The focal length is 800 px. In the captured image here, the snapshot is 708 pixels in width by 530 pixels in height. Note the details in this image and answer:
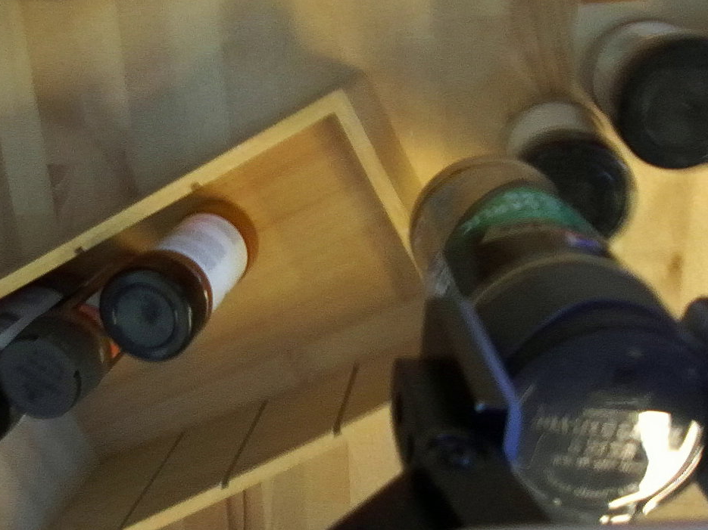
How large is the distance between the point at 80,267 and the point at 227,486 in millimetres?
161

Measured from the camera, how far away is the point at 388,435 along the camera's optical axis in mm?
469

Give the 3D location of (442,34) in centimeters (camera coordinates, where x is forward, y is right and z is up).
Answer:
(39.2, 4.1, 11.0)

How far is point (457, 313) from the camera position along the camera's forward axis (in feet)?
0.504

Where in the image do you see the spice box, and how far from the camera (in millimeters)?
[259, 469], 382 millimeters

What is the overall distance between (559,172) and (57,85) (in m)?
0.280

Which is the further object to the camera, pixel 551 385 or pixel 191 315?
pixel 191 315

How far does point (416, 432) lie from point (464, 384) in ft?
0.045

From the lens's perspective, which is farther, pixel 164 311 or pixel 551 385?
pixel 164 311

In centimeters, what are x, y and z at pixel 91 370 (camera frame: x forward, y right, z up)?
(35.5, -12.1, -4.9)

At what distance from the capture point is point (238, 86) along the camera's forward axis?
41.5cm

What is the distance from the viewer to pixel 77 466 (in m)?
0.474

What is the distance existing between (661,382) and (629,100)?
0.166m

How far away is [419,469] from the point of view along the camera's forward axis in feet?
0.382

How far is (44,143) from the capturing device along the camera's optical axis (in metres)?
0.442

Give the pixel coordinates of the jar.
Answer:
(614, 400)

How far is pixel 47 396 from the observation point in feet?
1.146

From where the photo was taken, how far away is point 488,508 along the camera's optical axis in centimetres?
10.4
